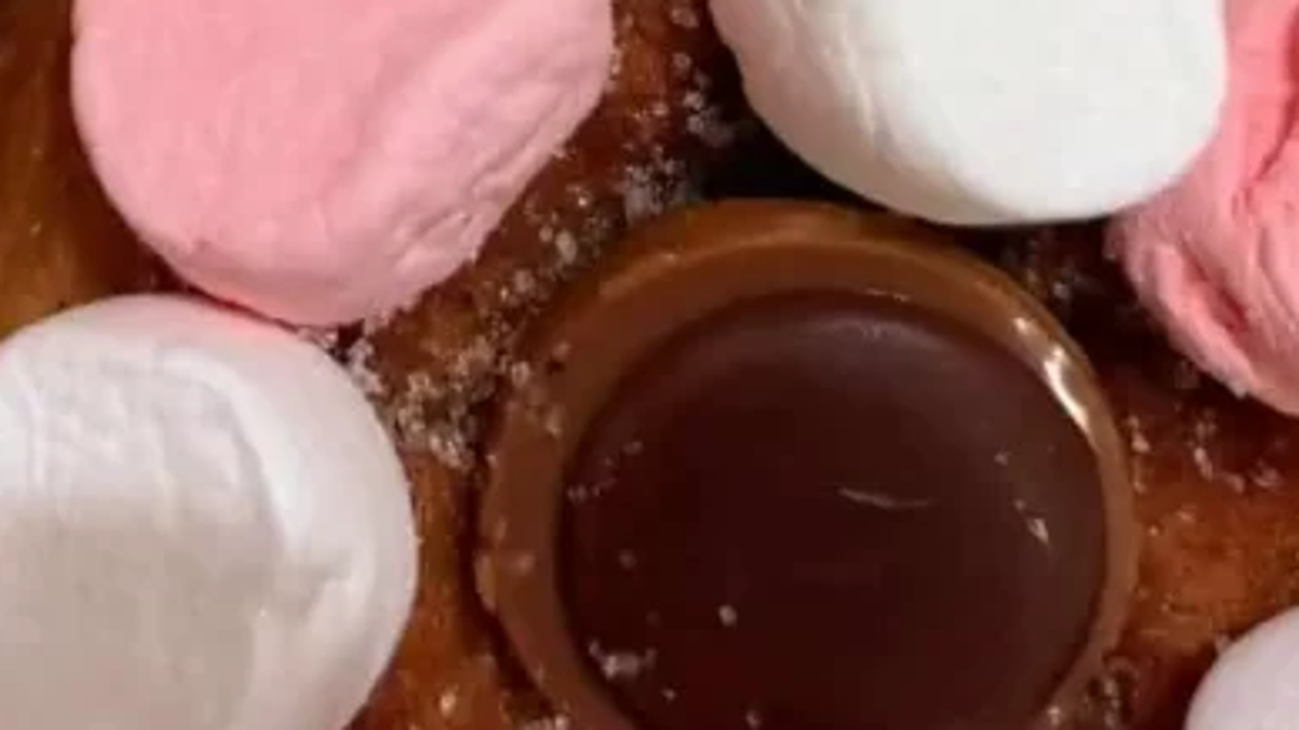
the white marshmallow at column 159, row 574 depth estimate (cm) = 22
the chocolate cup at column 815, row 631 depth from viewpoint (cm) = 23
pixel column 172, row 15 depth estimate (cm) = 23
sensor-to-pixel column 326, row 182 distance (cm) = 23
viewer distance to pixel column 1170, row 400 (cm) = 25
